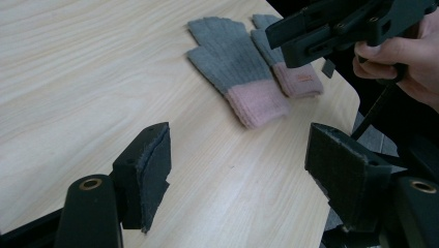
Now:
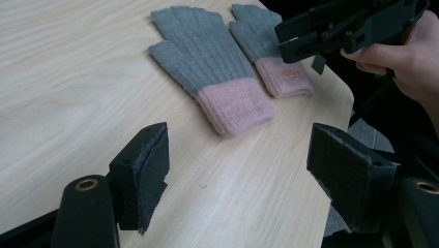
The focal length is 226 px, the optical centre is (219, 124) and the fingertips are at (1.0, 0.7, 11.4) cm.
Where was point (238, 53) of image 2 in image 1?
[259, 58]
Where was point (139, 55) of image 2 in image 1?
[179, 58]
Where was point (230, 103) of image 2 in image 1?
[253, 100]
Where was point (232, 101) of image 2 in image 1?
[255, 99]
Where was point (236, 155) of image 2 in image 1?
[257, 143]
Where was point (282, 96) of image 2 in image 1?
[296, 96]
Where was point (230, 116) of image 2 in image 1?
[253, 110]
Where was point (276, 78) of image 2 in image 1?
[291, 80]
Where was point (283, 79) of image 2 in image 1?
[296, 81]
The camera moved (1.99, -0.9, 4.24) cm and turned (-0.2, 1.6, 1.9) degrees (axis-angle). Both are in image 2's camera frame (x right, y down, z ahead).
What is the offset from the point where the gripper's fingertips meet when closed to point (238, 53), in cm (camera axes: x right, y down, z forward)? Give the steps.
In image 1: (259, 58)
Lens distortion: small
Corrected for the turn = (259, 58) rotated by (0.2, -1.6, -1.9) degrees = (250, 56)
Parallax in x = 250 - 238 = 12 px
Pixels from centre = 250 - 219 = 31 px
Depth = (focal length * move right - pixels from centre * move ahead) / parallax = (226 * 1.99 - 31 * 4.24) / 12 = (449.74 - 131.44) / 12 = 318.3 / 12 = 26.5 cm
Right of the camera = (x - centre x) * depth / focal length = (238 - 219) * 26.5 / 226 = 2.2 cm
Down from the camera = (y - centre y) * depth / focal length = (53 - 124) * 26.5 / 226 = -8.3 cm
Offset = (right, down, depth) - fingertips = (2.2, -8.3, 26.5) - (1.0, 0.7, 11.4) = (1.2, -9.0, 15.1) cm
Between the fingers? no
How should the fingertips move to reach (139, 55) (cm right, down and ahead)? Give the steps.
In image 1: (179, 58)
Lens distortion: small
Corrected for the turn = (179, 58) rotated by (0.2, -1.6, -1.9) degrees = (170, 58)
Parallax in x = 170 - 139 = 31 px
Pixels from centre = 170 - 219 = -49 px
Depth = (focal length * move right - pixels from centre * move ahead) / parallax = (226 * 1.99 - (-49) * 4.24) / 31 = (449.74 - (-207.76)) / 31 = 657.5 / 31 = 21.2 cm
Right of the camera = (x - centre x) * depth / focal length = (139 - 219) * 21.2 / 226 = -7.5 cm
Down from the camera = (y - centre y) * depth / focal length = (55 - 124) * 21.2 / 226 = -6.5 cm
Offset = (right, down, depth) - fingertips = (-7.5, -6.5, 21.2) - (1.0, 0.7, 11.4) = (-8.5, -7.2, 9.8) cm
Between the fingers? no
